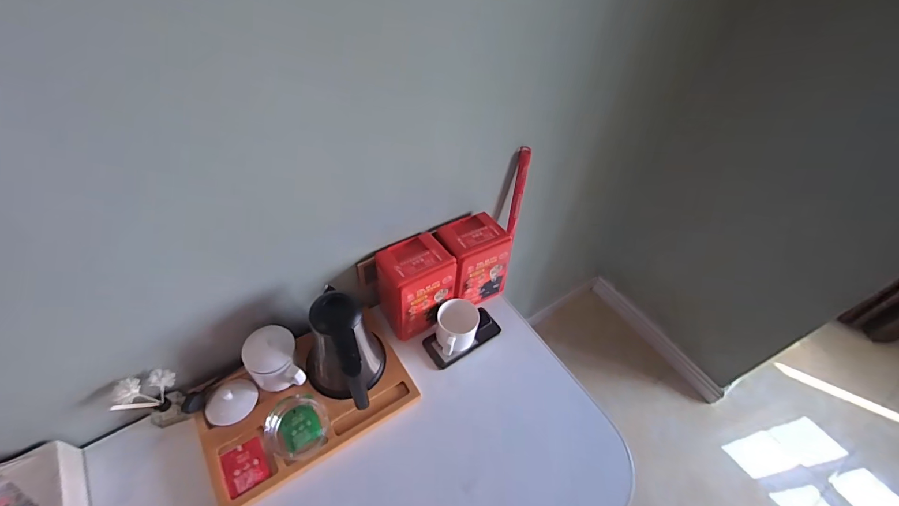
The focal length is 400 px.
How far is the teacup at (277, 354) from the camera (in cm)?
73.1
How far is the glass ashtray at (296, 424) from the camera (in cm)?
71.3
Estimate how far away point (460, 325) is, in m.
0.786
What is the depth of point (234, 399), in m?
0.722
